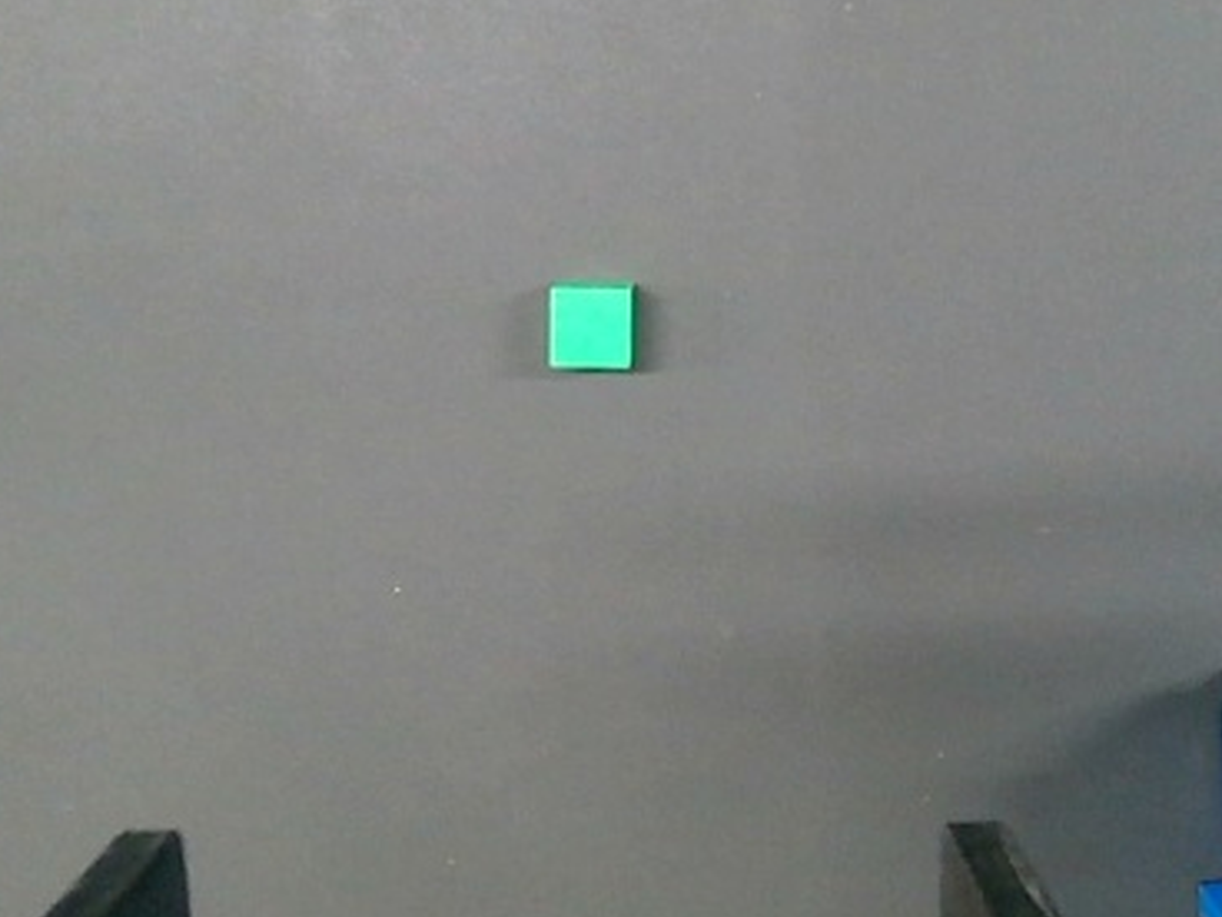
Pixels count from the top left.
1. At what distance from the camera does the green cube located at <592, 313> appear?
~563 mm.
2. teleop here, will the green cube located at <592, 313> fit between the pads at 20 mm open? (Y/N)
N.
